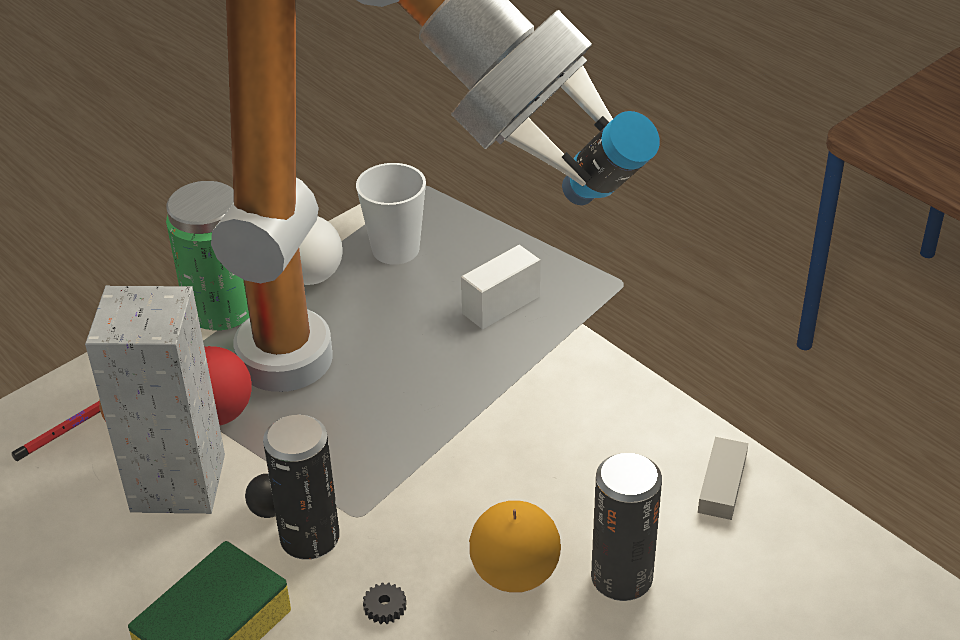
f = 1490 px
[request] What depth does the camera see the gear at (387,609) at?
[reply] 4.1ft.
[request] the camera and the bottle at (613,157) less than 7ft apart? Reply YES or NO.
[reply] YES.
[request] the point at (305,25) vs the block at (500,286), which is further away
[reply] The point at (305,25).
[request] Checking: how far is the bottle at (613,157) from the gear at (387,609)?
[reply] 1.4ft.
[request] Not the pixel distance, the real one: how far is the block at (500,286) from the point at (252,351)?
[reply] 0.8ft.
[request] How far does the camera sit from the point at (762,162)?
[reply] 10.3ft.
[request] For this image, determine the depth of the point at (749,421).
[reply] 8.4ft.
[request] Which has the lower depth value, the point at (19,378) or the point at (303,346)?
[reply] The point at (303,346).
